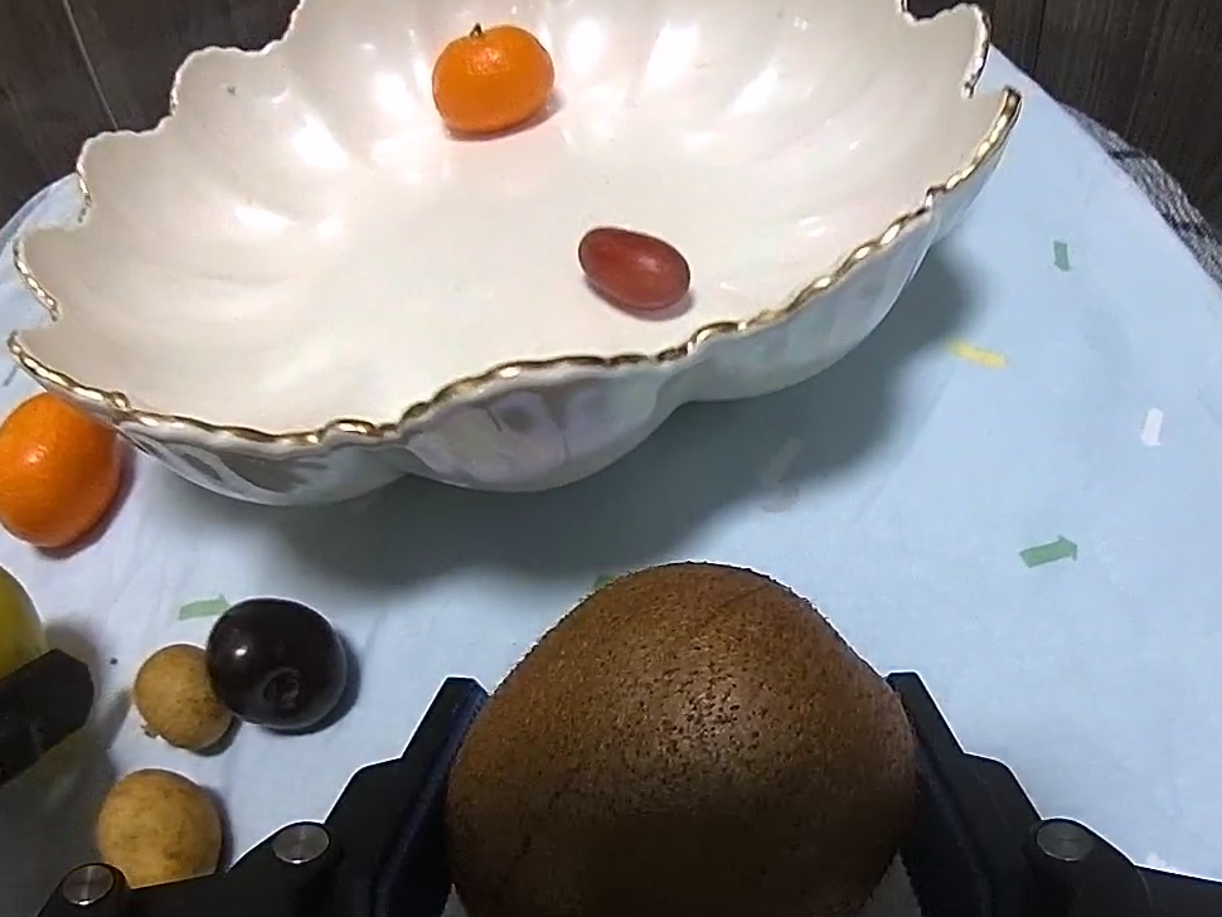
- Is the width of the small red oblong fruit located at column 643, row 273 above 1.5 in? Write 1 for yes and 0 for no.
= 0
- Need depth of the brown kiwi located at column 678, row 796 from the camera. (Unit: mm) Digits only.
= 71
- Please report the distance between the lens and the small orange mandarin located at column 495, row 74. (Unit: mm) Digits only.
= 249
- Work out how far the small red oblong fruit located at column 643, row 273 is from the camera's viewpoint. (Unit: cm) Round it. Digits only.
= 19
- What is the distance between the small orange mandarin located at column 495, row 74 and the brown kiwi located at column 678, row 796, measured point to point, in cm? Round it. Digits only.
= 26
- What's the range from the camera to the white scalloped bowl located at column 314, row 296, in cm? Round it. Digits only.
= 22
